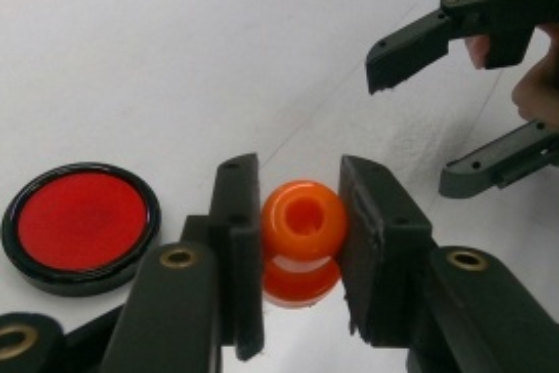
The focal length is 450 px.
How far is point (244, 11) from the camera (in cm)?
34.4
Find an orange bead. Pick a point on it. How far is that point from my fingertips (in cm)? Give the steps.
Where the fingertips would meet: at (287, 216), depth ≈ 10.8 cm
Orange bead: at (302, 210), depth ≈ 10.5 cm
Forward = object depth - fingertip depth = 10.5 - 10.8 = -0.3 cm
Right of the fingertips ≈ 0.3 cm
Down from the fingertips ≈ -0.1 cm
Straight-line distance = √(forward² + right² + down²) = √((-0.3)² + 0.3² + (-0.1)²) = 0.4 cm
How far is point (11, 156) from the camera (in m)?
0.230
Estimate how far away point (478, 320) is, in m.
0.064
